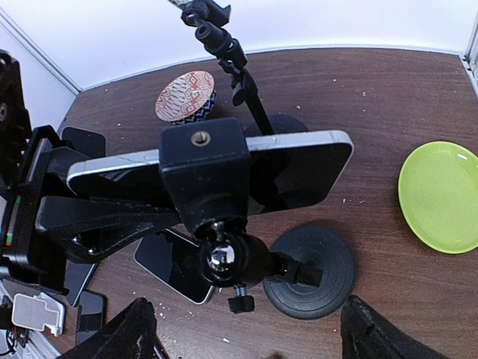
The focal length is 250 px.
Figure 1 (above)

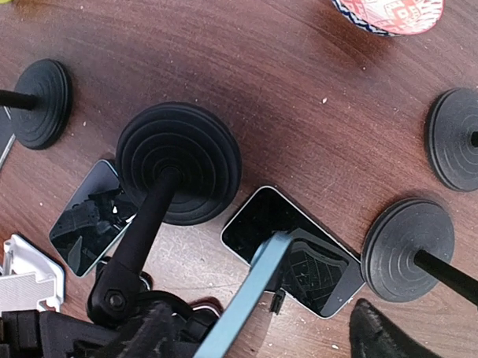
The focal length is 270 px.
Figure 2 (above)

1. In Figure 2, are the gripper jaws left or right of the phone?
left
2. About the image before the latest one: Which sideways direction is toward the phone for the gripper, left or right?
left
